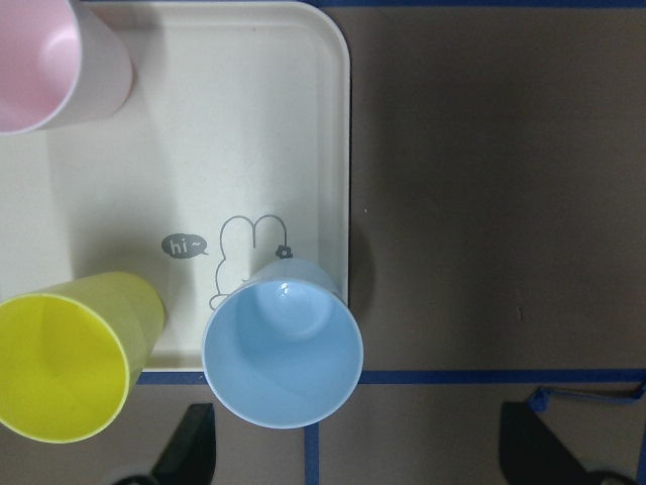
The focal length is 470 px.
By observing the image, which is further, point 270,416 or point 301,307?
point 301,307

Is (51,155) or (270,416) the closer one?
(270,416)

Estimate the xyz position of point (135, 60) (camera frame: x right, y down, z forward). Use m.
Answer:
(-0.111, -0.107, 0.273)

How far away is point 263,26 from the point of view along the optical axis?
0.268 metres

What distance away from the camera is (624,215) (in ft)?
0.971

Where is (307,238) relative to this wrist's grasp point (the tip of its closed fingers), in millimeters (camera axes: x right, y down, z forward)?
(-24, -61, 135)

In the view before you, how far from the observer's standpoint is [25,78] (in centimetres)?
25.4

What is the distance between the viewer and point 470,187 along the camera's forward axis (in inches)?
11.48

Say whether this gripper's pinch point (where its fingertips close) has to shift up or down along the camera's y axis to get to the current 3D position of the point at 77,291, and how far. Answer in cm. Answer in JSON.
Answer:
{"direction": "up", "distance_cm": 3.4}

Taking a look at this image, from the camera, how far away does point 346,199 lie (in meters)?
0.288

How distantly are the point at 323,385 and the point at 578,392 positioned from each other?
19.2 centimetres

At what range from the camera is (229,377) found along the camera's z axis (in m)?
0.237

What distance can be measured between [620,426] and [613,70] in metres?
0.239

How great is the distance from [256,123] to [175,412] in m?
0.202

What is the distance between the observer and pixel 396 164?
28.9cm

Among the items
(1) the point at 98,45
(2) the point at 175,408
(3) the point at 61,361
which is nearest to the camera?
(1) the point at 98,45

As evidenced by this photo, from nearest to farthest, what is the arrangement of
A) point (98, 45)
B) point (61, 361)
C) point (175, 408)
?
point (98, 45) → point (61, 361) → point (175, 408)

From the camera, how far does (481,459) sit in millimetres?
330

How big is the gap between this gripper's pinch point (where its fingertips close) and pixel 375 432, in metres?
0.182

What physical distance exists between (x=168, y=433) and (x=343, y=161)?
22.1 cm

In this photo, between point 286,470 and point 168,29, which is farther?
point 286,470

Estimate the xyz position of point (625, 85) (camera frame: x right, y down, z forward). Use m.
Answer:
(0.180, -0.095, 0.280)

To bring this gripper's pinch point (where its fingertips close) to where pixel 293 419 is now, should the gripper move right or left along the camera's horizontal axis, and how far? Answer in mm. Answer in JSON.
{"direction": "left", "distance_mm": 28}

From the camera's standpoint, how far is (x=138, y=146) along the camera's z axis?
28.3 cm

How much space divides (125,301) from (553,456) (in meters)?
0.216

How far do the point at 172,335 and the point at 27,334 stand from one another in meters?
0.083

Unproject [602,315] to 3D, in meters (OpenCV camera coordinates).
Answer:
(0.183, 0.047, 0.309)
